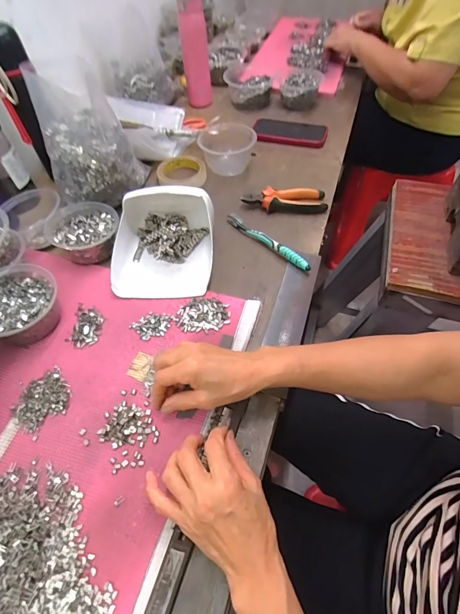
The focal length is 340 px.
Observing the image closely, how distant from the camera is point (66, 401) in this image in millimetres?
415

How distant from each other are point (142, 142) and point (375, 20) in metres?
0.933

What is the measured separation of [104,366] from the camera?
0.444 metres

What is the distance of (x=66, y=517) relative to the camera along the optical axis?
0.342 metres

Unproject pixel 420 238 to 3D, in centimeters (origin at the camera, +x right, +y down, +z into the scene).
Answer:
(34.8, -12.5, 61.4)

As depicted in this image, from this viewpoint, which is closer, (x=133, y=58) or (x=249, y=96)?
(x=133, y=58)

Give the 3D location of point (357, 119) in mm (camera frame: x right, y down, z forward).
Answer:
(400, -587, 1056)

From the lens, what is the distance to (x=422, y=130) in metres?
1.002

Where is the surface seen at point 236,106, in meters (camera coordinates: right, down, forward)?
(0.016, -0.518, 0.870)

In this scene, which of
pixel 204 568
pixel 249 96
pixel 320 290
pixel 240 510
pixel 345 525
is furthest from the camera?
pixel 320 290

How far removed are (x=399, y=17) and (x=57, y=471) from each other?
1415mm

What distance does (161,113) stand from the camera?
0.763 meters

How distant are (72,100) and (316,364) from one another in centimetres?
77.3

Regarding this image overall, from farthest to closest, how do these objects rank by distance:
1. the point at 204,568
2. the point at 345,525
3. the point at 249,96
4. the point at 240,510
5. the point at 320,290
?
the point at 320,290 → the point at 249,96 → the point at 345,525 → the point at 204,568 → the point at 240,510

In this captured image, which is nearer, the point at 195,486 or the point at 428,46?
the point at 195,486

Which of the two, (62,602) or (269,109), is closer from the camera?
(62,602)

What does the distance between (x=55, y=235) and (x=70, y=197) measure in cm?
9.5

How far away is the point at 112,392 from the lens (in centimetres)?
42.2

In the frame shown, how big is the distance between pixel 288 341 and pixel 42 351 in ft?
1.097

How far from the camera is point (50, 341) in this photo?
0.465 meters

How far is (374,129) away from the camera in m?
1.046

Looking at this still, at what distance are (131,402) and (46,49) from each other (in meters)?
0.730

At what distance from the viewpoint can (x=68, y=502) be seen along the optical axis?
351mm
